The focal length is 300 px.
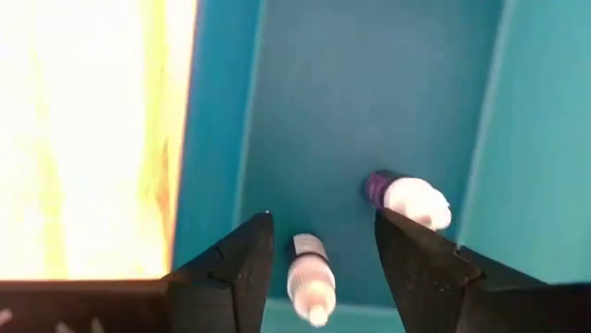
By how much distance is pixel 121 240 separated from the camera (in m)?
0.134

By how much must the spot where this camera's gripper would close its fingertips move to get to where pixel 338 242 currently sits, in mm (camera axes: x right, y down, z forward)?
(8, 17, 31)

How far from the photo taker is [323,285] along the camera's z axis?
10.4 centimetres

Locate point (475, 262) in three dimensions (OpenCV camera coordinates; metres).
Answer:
(0.039, 0.021, 0.066)

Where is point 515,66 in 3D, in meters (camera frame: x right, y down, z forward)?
(0.100, -0.047, 0.137)

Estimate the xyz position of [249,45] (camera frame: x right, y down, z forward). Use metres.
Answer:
(-0.021, -0.051, 0.126)

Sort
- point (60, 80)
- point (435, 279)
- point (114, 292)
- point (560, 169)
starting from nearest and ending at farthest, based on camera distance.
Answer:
point (114, 292)
point (435, 279)
point (60, 80)
point (560, 169)

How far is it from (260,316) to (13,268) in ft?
0.409

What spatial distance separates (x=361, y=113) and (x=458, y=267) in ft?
0.276

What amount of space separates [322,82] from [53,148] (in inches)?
4.71

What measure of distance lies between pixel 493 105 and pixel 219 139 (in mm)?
127

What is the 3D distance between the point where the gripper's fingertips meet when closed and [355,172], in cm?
3.6

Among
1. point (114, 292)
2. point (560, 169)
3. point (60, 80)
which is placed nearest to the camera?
point (114, 292)

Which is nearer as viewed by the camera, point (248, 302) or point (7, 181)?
point (248, 302)

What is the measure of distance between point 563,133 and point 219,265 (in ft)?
0.558

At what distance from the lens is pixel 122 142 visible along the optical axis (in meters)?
0.129

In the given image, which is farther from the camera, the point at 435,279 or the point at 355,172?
the point at 355,172

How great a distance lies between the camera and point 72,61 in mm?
124

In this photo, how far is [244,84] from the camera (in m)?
0.128

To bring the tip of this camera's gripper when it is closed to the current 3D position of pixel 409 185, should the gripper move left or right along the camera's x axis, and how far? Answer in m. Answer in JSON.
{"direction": "right", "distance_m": 0.030}

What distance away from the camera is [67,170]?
0.422ft

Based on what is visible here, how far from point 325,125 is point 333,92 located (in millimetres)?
15

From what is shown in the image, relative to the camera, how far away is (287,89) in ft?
0.425

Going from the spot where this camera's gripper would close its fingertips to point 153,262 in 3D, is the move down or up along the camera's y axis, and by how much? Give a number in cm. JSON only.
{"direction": "down", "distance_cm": 2.5}

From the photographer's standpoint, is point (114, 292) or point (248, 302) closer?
point (114, 292)

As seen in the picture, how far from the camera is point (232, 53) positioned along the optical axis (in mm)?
125

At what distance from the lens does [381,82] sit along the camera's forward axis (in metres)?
0.133
